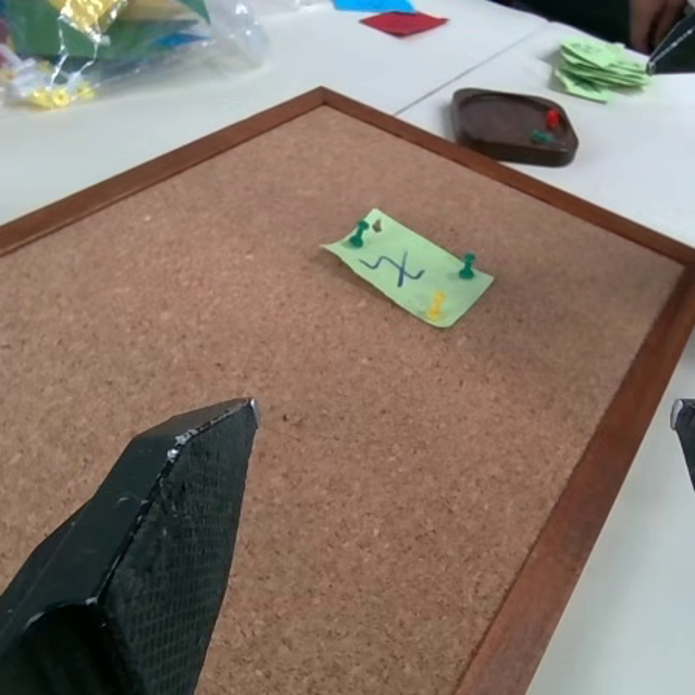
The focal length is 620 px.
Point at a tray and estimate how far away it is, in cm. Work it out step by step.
Pixel: (514, 127)
Edge pixels: (449, 119), (577, 136)
Size in pixels = sqrt((577 - 449)^2 + (136 - 119)^2) = 129 px
Real size: about 9.4 cm
Distance = focal length * real size / size in pixels = 620 * 9.4 / 129 = 45.2 cm
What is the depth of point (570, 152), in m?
0.43
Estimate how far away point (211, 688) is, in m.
0.17
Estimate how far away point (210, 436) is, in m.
0.09
